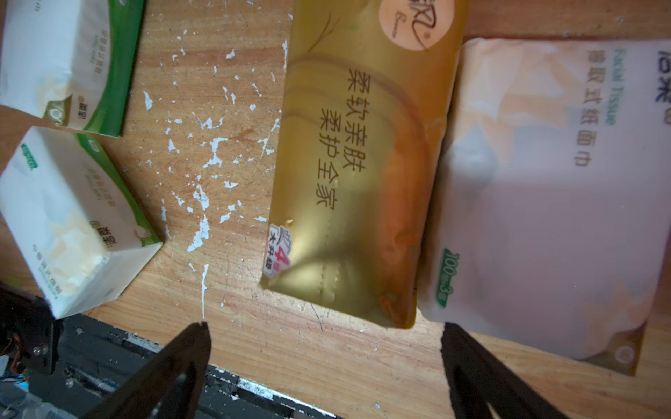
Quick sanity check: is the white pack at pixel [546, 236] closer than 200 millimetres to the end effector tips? Yes.
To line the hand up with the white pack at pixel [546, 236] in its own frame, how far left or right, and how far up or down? Right: 96 millimetres; up: 30 millimetres.
